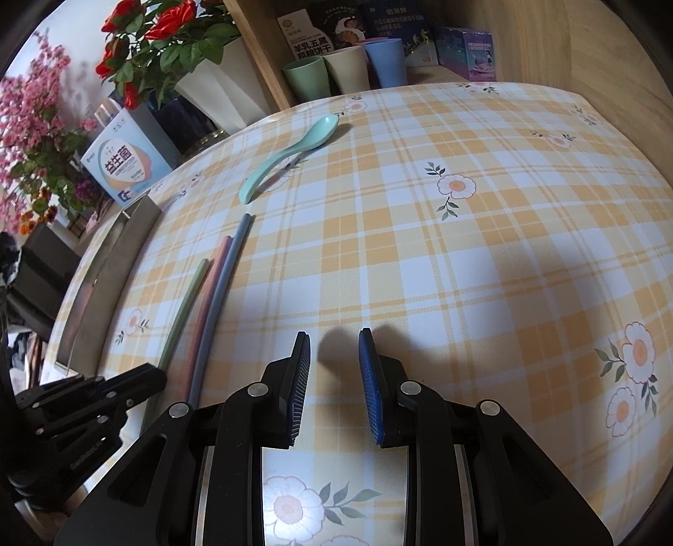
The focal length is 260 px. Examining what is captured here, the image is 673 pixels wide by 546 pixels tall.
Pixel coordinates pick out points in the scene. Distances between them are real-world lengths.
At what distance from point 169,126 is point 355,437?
0.784 meters

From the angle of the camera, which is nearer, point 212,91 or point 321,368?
point 321,368

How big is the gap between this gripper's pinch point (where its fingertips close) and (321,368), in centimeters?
1.2

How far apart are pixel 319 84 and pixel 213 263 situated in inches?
13.80

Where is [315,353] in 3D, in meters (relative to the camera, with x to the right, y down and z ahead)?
(-0.009, 0.040, 0.135)

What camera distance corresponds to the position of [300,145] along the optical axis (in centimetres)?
25.7

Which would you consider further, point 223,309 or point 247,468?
point 223,309

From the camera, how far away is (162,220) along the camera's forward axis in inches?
12.30

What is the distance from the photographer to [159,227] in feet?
0.995

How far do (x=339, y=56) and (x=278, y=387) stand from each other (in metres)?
0.467

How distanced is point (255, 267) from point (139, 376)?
0.392 feet

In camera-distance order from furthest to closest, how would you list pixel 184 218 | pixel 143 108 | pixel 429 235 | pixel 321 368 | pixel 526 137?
pixel 143 108, pixel 184 218, pixel 526 137, pixel 429 235, pixel 321 368

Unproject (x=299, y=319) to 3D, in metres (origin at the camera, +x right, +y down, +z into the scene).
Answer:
(-0.019, 0.024, 0.151)

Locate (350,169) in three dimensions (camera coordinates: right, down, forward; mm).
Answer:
(17, -99, 220)

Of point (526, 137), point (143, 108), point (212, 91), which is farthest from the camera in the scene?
point (143, 108)

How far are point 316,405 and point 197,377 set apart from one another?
0.278 ft

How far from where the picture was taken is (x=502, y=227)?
14.0 cm

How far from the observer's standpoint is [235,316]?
167 millimetres

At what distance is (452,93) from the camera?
273 millimetres

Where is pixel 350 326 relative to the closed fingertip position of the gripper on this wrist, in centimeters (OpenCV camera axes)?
(0.9, -1.1, 0.9)

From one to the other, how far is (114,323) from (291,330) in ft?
0.804

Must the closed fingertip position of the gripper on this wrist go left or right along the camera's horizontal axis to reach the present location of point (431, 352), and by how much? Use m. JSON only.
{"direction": "right", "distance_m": 0.047}

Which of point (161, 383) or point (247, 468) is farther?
point (161, 383)

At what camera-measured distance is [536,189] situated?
14.5 centimetres

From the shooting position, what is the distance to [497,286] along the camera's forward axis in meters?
0.121

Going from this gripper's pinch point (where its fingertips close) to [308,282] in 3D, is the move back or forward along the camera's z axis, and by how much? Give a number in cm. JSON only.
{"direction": "forward", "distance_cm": 3.4}

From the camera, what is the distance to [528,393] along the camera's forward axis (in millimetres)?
87
